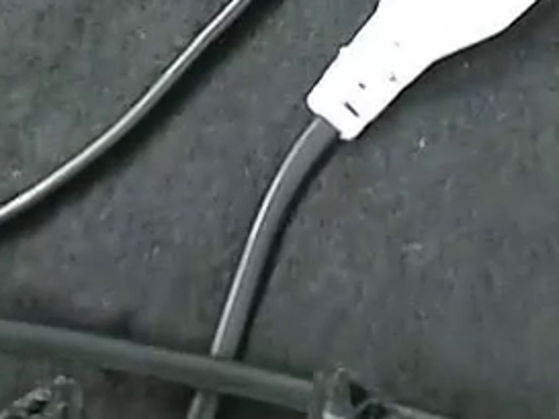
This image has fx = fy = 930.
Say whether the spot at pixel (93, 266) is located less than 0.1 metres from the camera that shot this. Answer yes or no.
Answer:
No
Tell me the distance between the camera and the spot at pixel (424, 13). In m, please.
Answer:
Close to 0.137 metres.
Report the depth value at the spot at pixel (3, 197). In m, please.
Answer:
It's roughly 0.141 metres from the lens.
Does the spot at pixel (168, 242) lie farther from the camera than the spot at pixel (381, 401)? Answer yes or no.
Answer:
Yes
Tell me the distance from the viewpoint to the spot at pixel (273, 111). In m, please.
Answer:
It's roughly 0.143 metres from the lens.
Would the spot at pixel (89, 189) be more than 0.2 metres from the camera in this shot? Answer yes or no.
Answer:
No
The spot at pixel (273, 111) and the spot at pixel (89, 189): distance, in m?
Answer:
Around 0.030 metres, point to point.
